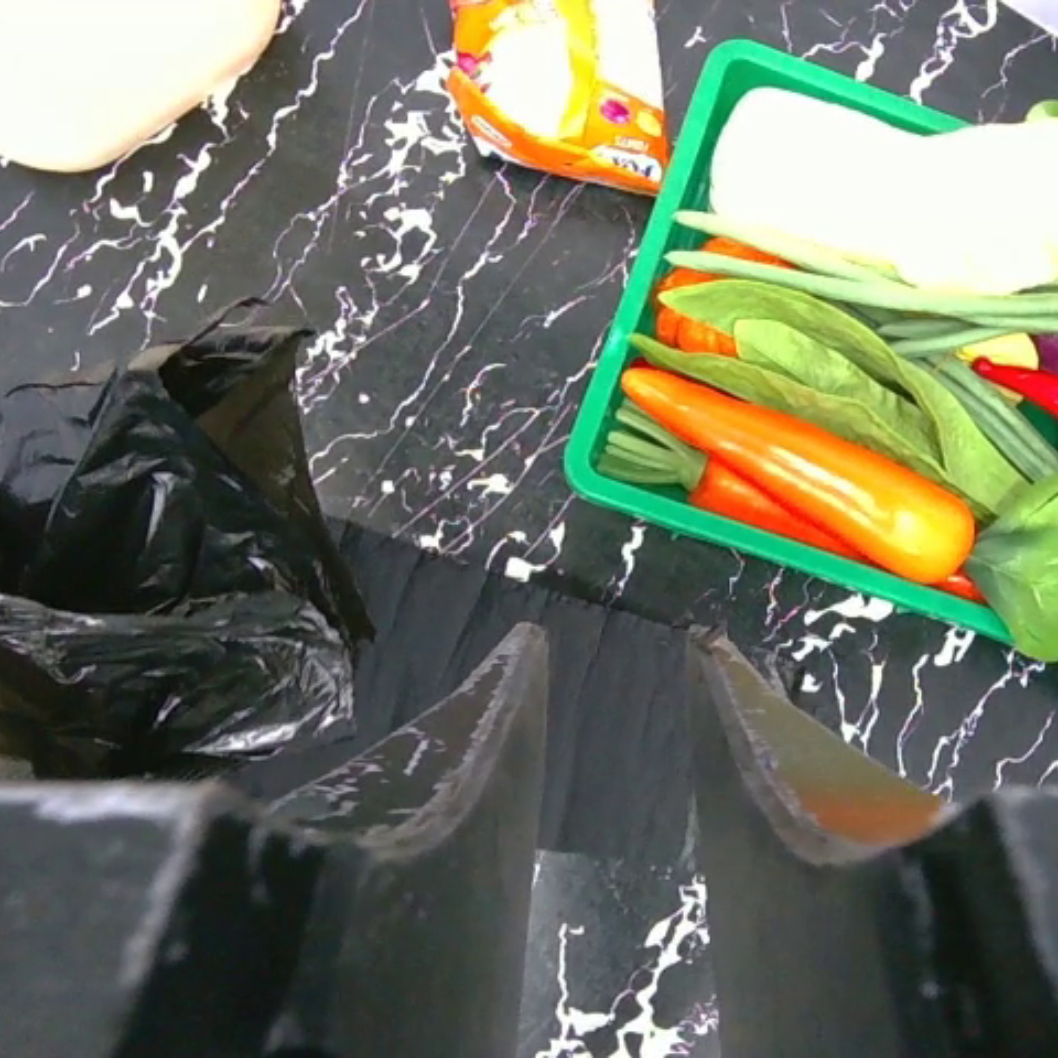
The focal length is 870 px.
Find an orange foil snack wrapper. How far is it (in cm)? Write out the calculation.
Pixel: (556, 78)
Edge pixels: (452, 96), (660, 96)
Size in the image = 660 - 452 = 208 px
Physical size ~ 11.1 cm
Depth = focal length * physical size / size in the image = 870 * 11.1 / 208 = 46.4 cm
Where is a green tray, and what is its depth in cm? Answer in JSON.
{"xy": [741, 65], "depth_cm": 43.1}
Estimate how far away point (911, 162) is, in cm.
41.5
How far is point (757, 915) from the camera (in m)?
0.088
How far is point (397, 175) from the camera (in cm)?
47.0
